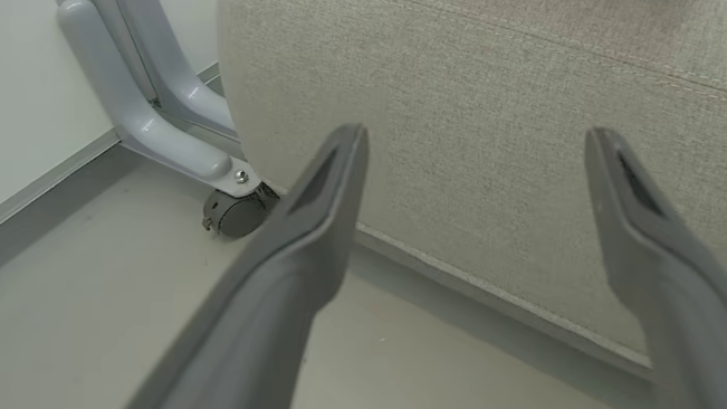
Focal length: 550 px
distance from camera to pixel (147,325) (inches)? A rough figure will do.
24 inches
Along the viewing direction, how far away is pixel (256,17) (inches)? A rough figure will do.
16 inches
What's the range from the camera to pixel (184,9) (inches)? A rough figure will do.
27 inches
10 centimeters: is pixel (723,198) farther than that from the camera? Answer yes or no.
yes
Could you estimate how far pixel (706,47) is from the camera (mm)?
259 millimeters
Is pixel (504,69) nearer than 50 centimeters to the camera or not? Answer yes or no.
yes
